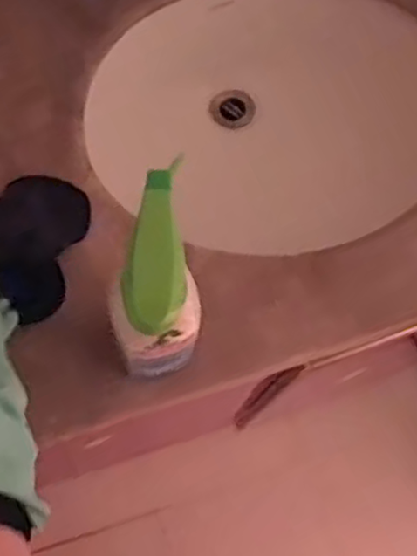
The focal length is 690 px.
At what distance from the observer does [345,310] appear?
2.166ft

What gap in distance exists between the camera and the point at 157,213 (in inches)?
16.06

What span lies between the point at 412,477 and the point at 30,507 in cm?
114.9

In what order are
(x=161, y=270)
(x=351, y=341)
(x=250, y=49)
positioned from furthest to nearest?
(x=250, y=49)
(x=351, y=341)
(x=161, y=270)

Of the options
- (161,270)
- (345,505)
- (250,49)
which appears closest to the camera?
(161,270)

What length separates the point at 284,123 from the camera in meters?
0.944

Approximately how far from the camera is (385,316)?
66.5cm

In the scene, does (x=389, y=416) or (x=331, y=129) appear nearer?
(x=331, y=129)

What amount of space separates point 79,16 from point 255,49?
25.7 cm

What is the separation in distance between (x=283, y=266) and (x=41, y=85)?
314 millimetres

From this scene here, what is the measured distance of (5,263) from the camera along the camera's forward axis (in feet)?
2.056

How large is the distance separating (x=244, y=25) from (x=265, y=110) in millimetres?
124

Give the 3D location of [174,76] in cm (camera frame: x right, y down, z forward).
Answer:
(-4.7, -27.4, 90.7)

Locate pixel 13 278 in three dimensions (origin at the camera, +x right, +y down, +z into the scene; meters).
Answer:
(-0.179, 0.000, 0.625)

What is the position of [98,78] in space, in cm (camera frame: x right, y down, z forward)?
(-14.7, -26.5, 88.4)

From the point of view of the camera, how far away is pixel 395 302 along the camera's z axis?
2.181ft

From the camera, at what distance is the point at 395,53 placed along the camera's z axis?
2.766ft

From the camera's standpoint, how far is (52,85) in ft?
2.280

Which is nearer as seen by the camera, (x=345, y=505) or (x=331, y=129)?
(x=331, y=129)

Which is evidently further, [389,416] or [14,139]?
[389,416]

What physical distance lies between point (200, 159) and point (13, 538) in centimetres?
64.9

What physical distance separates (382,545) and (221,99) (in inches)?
37.89

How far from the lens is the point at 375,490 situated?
1.428 metres
